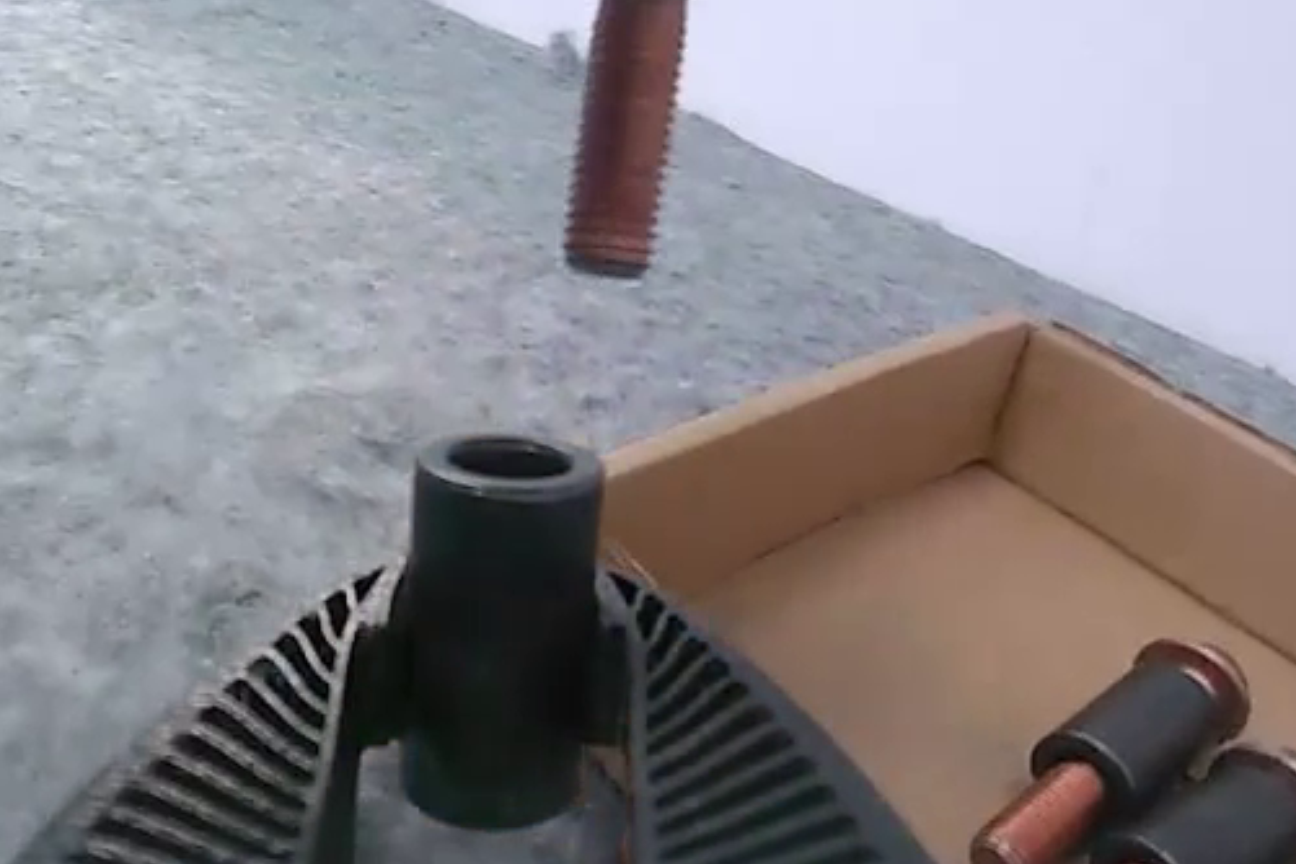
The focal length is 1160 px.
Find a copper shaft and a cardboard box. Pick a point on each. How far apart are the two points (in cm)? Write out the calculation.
Copper shaft: at (1046, 823), depth ≈ 18.7 cm
Cardboard box: at (942, 534), depth ≈ 26.3 cm
Offset across the image ≈ 3.5 cm
Depth offset = 26.3 − 18.7 = 7.6 cm
Straight-line distance = √(offset across the image² + depth offset²) = √(3.5² + 7.6²) = 8.4 cm
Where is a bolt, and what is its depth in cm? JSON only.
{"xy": [1178, 702], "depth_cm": 21.0}
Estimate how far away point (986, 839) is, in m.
0.183
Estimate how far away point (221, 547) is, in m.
0.208
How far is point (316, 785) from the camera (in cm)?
8.8
